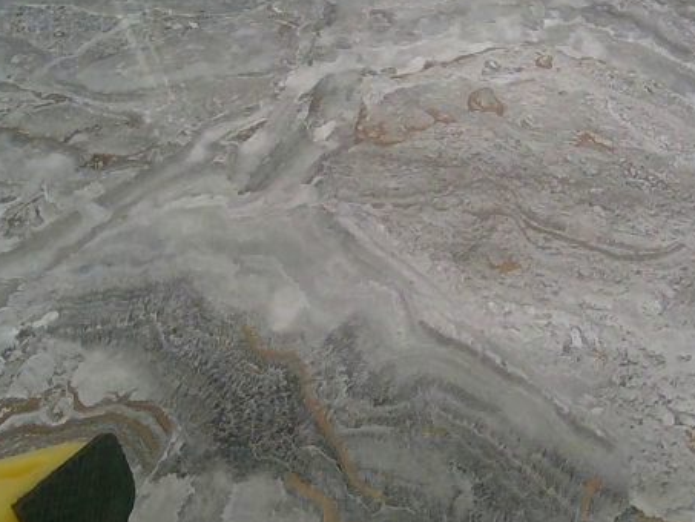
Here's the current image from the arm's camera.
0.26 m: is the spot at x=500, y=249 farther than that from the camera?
no

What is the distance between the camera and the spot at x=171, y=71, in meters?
0.258 m

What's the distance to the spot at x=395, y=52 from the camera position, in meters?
0.248 m

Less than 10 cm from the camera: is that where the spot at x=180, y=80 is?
no

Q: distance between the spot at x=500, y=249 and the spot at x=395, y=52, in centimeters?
10.9 cm

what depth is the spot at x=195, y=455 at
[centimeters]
15.9 cm

